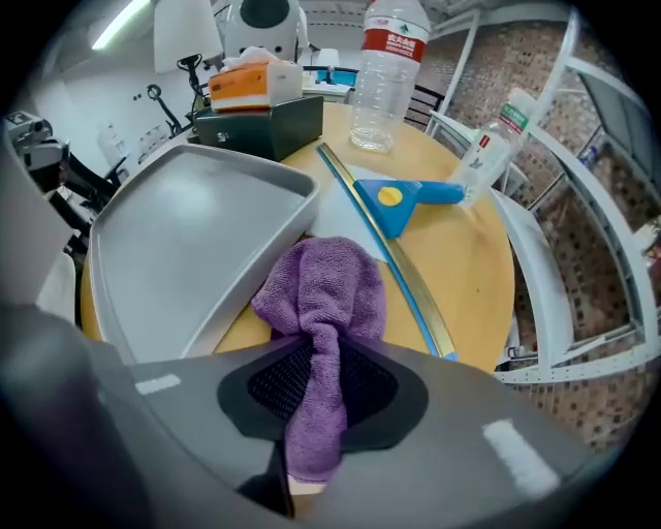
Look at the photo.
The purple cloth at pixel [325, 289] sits 11.1 cm from the camera.
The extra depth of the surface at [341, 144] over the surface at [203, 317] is 17.5 cm.
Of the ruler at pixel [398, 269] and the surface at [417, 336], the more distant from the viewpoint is the ruler at pixel [398, 269].
